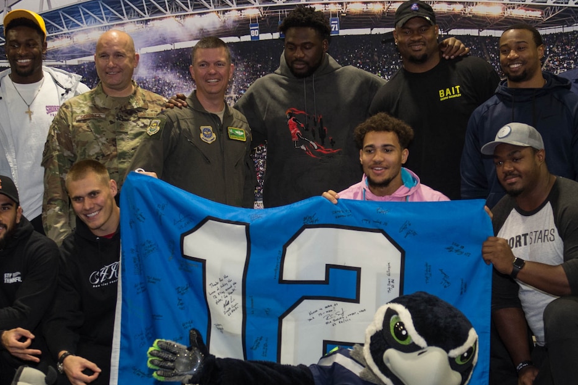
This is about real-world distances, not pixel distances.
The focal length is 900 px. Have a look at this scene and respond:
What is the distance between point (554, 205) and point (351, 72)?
1.52 m

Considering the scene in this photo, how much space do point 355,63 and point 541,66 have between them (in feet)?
3.91

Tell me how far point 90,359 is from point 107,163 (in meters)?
1.08

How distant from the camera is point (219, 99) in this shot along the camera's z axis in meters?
4.84

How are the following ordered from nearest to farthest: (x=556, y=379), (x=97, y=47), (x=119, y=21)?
(x=556, y=379), (x=97, y=47), (x=119, y=21)

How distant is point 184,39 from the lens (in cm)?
589

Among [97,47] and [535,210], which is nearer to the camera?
[535,210]

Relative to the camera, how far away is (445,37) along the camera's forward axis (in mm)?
5459

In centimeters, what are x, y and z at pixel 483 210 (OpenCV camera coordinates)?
(88, 8, 411)

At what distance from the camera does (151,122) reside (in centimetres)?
489

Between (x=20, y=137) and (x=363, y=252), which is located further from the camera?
(x=20, y=137)

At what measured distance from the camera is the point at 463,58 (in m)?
4.99

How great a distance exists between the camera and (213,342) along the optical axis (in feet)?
13.6

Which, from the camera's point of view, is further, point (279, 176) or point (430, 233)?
point (279, 176)

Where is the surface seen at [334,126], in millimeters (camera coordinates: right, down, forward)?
(246, -355, 4886)

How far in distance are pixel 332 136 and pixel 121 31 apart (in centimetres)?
134

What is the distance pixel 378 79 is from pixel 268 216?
4.27 ft

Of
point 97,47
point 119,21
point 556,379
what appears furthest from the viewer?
point 119,21

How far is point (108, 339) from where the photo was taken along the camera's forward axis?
4.29 meters

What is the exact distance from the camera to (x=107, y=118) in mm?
4842

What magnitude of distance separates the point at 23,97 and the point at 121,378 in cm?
183

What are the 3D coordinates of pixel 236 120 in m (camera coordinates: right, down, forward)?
(-0.28, -0.39, 4.84)

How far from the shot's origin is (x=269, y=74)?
510 cm
